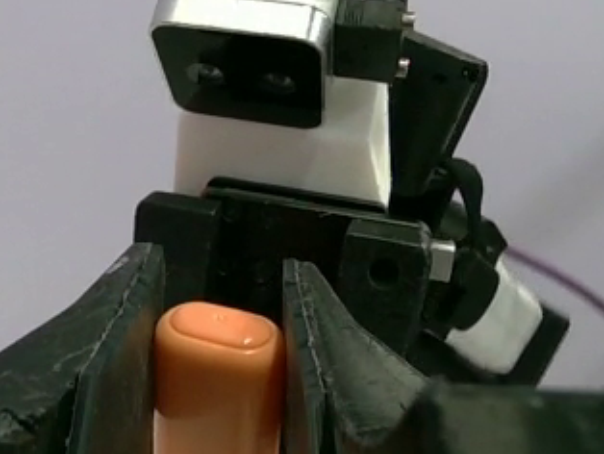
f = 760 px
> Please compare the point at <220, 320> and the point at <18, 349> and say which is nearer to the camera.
The point at <18, 349>
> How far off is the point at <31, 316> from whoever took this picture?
81.6 centimeters
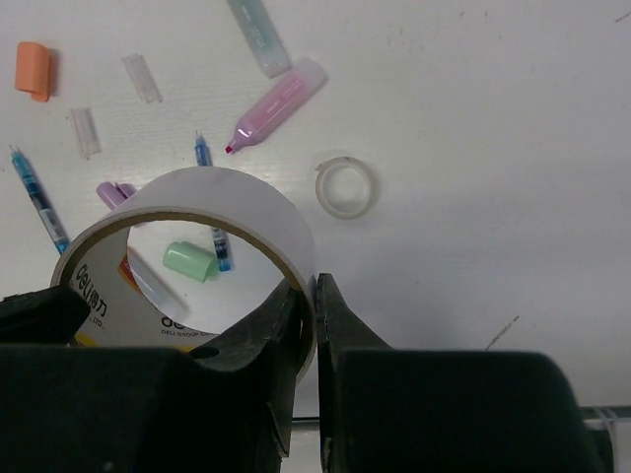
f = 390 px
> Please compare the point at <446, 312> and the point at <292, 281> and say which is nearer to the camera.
The point at <292, 281>
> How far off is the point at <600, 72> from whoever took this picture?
31.9 centimeters
